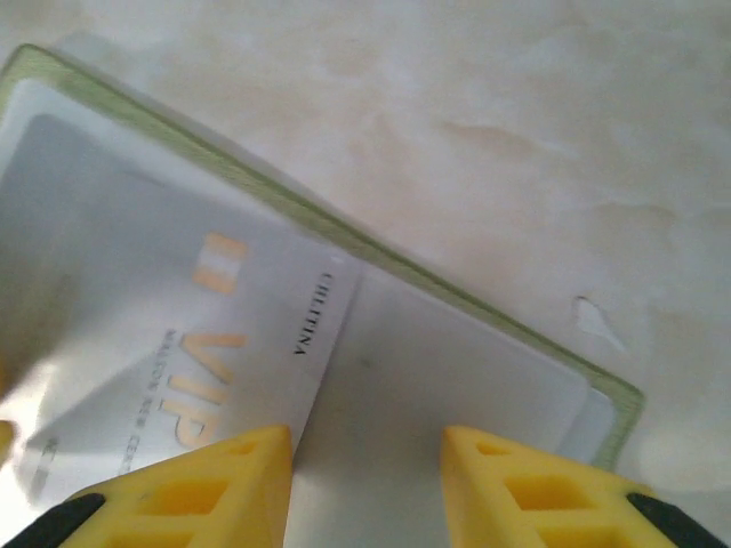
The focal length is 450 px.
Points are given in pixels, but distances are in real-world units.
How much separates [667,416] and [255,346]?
0.097 metres

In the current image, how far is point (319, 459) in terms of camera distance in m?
0.100

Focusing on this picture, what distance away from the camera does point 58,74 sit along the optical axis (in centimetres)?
9.9

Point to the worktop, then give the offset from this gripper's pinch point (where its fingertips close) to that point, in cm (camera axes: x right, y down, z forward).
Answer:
[514, 137], offset (3.3, -6.7, 0.8)

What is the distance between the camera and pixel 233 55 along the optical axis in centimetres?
9.9

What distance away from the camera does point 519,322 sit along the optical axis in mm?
103

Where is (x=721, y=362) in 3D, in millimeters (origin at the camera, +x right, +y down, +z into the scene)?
(83, 20, 104)

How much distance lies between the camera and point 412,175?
101 mm

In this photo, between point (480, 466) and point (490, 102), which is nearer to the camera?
point (480, 466)

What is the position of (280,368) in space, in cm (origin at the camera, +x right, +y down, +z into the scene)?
(-1.9, 2.0, 9.8)

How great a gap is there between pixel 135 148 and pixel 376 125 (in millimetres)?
54

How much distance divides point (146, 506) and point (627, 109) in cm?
12.1

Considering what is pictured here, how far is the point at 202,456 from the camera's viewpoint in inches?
2.98

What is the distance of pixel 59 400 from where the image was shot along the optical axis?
99 mm

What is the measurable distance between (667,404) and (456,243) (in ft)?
0.207

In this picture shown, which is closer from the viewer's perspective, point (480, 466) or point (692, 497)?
point (480, 466)

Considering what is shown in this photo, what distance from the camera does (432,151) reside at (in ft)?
0.330
